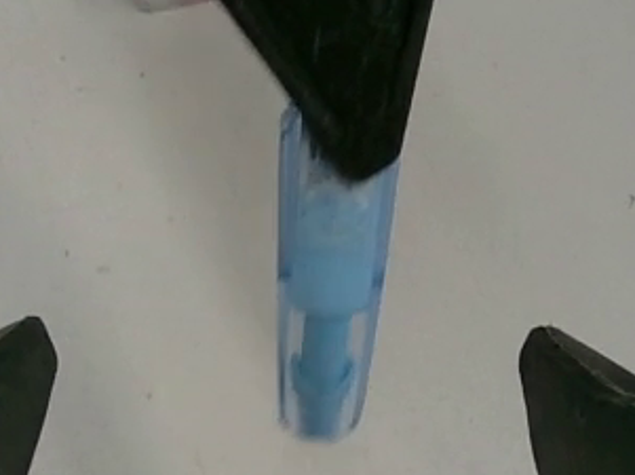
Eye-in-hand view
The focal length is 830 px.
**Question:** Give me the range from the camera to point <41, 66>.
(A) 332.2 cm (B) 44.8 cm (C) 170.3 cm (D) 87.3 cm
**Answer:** B

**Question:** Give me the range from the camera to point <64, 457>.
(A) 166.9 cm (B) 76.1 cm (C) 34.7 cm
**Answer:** C

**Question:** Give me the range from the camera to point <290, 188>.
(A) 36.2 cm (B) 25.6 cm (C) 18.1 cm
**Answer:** C

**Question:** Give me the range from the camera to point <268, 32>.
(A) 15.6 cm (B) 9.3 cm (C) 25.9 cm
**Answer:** A

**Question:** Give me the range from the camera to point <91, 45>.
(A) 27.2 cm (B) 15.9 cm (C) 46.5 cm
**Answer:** C

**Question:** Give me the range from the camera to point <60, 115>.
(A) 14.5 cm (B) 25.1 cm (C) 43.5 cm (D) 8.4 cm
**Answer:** C

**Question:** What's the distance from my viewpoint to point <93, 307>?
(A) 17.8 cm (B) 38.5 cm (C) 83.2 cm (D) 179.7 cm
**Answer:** B

